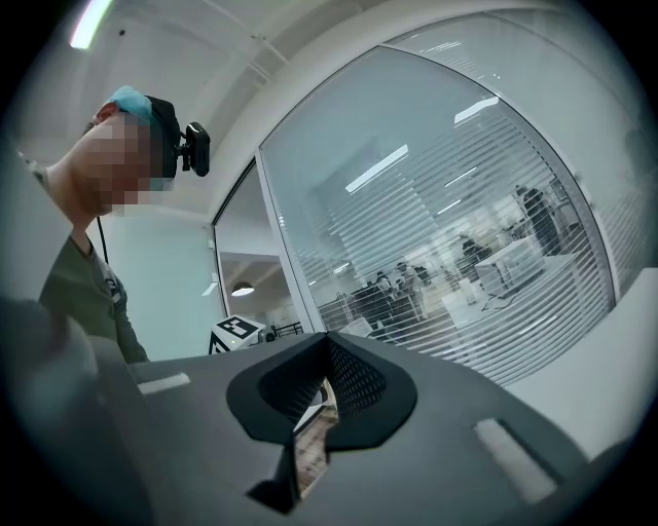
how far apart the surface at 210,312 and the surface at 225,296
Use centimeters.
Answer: Looks like 18.7 cm.
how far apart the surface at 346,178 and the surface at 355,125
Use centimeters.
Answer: Looks like 25.0 cm.
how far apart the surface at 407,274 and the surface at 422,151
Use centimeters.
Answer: Looks like 39.3 cm.
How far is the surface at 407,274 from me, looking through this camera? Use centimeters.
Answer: I'd say 42.3 cm.
